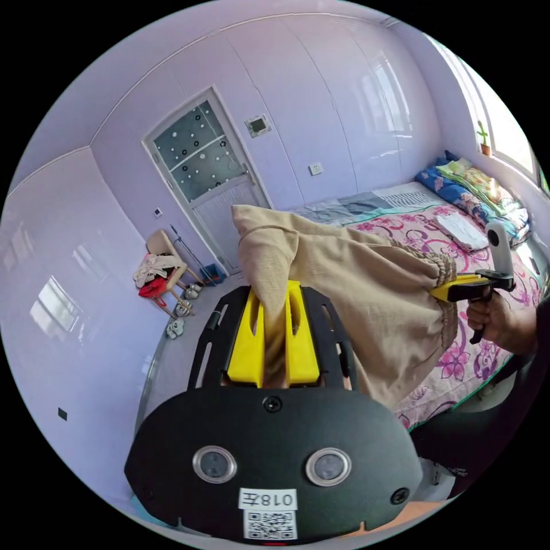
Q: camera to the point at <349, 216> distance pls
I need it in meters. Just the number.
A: 1.08
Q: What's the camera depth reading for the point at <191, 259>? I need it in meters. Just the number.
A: 1.89
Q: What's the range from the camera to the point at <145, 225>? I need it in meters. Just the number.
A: 1.55
